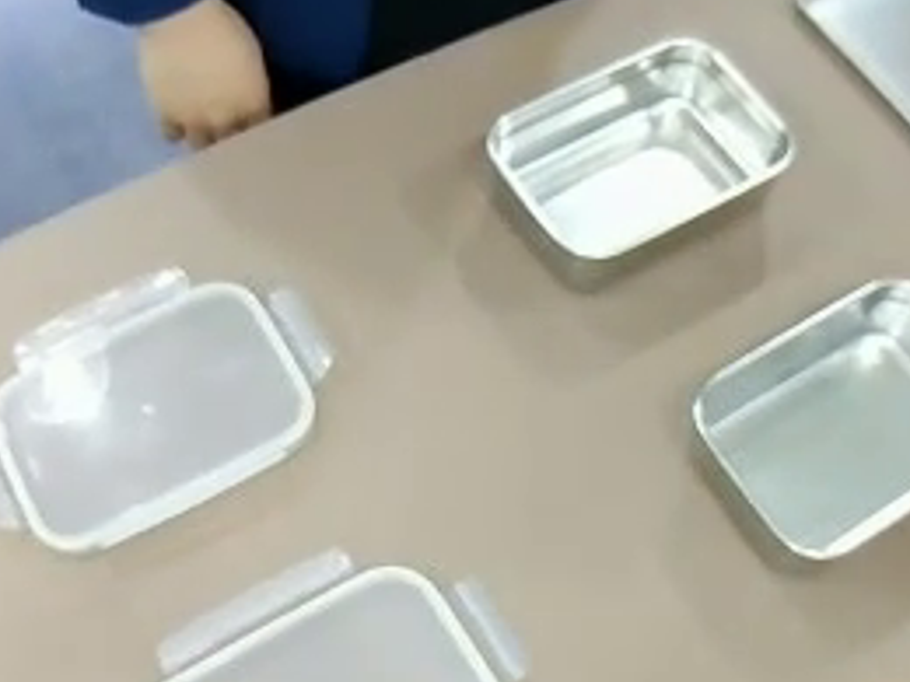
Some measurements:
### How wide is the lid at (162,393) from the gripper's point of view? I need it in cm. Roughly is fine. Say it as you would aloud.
Twenty-one centimetres.

